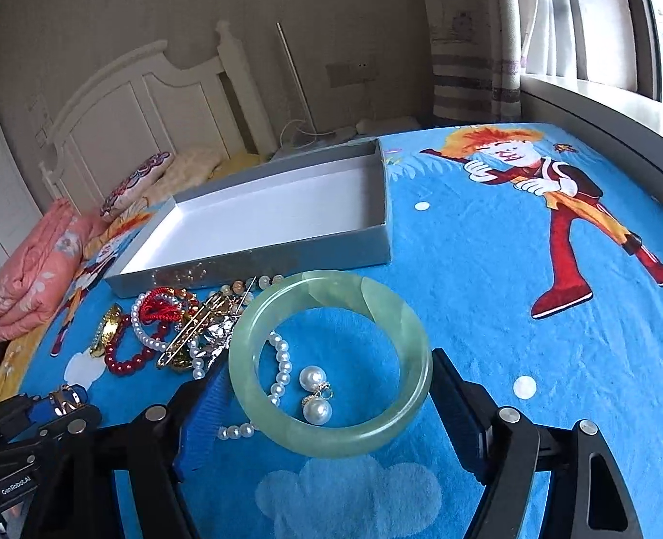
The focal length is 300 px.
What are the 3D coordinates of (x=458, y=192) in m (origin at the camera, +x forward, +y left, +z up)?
(0.243, -0.112, 0.068)

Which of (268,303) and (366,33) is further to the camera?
(366,33)

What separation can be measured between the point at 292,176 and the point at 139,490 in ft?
1.097

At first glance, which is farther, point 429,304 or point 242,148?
point 242,148

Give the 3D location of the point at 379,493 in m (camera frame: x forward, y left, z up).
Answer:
(0.099, -0.020, -0.094)

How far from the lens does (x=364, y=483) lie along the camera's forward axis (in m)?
0.104

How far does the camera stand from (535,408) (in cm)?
10.3

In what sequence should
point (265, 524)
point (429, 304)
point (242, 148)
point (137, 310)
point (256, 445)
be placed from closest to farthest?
point (265, 524) → point (256, 445) → point (429, 304) → point (137, 310) → point (242, 148)

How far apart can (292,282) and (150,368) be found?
0.149m

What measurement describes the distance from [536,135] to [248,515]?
48.4cm

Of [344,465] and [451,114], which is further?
[451,114]

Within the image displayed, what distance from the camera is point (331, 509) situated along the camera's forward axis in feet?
0.320

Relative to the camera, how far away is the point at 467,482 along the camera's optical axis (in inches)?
3.58

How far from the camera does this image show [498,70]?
1.348 feet

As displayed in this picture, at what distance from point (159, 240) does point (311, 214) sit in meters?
0.212

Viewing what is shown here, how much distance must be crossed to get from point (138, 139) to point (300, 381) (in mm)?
1399

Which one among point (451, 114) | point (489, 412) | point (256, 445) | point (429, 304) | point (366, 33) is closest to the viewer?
point (489, 412)

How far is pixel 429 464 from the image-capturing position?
0.102m

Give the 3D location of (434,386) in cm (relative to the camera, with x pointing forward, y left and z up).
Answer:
(10.0, -3.8, -4.3)

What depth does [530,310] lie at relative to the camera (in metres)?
0.141

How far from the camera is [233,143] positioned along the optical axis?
1.068 m

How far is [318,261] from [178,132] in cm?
118.3

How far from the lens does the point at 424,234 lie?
0.213 m
